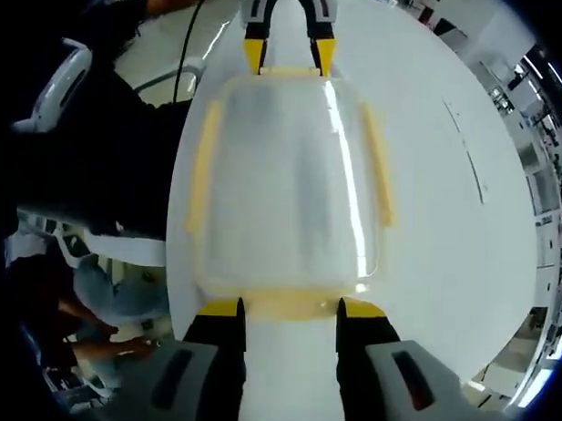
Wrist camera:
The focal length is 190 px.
[INFO] the surface at column 267, row 65 distance to camera: 12in.
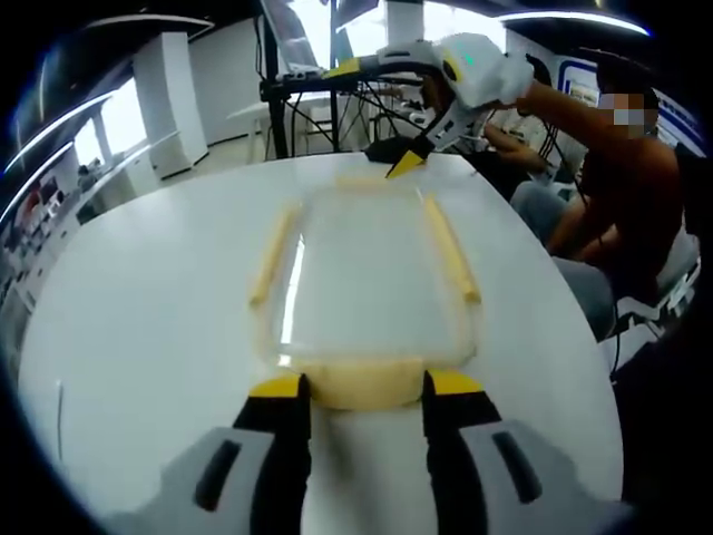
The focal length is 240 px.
[INFO] the surface at column 188, row 146 distance to camera: 96in.
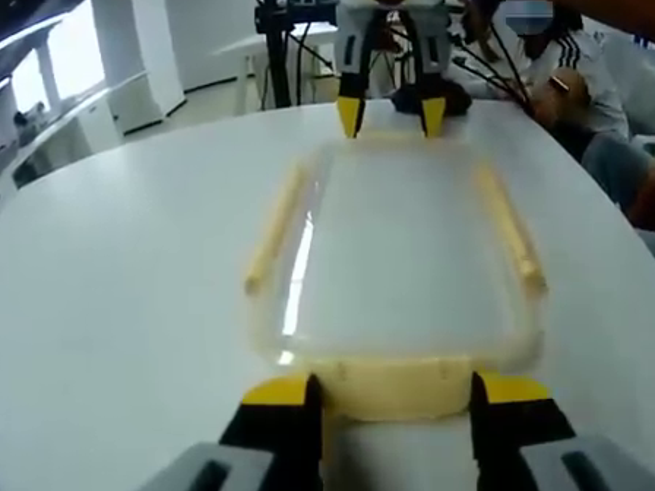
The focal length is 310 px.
[INFO] the surface at column 231, row 301 distance to camera: 6in.
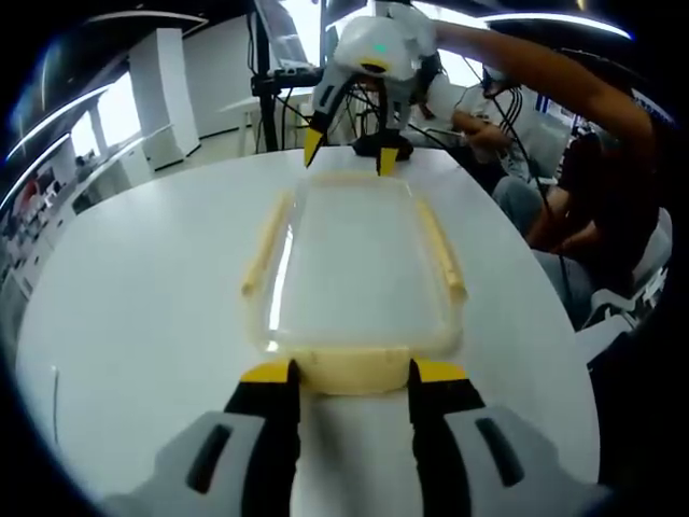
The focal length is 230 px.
[INFO] the surface at column 514, row 228 distance to camera: 8in.
